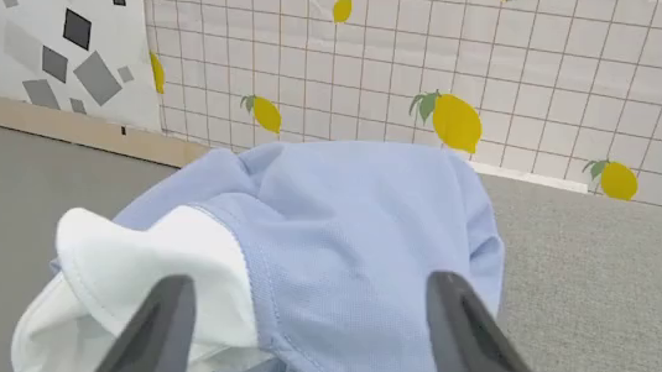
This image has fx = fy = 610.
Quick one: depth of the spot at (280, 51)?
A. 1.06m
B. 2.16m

A.

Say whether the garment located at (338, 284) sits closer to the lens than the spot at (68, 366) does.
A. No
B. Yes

B.

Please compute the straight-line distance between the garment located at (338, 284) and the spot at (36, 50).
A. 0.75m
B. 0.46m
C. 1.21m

C.

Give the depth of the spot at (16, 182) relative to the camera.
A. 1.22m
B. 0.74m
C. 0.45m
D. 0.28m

A.

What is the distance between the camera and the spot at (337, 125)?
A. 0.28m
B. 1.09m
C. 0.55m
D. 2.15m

B.

